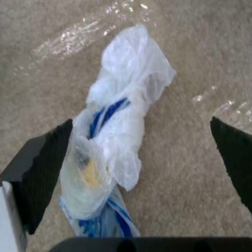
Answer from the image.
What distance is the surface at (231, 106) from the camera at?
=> Approx. 6.6in
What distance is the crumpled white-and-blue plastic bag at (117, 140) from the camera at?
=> Approx. 4.9in
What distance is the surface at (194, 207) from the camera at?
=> Approx. 5.6in
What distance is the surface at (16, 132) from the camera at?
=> Approx. 7.5in
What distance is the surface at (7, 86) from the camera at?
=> Approx. 8.5in
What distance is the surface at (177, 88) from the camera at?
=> Approx. 7.2in
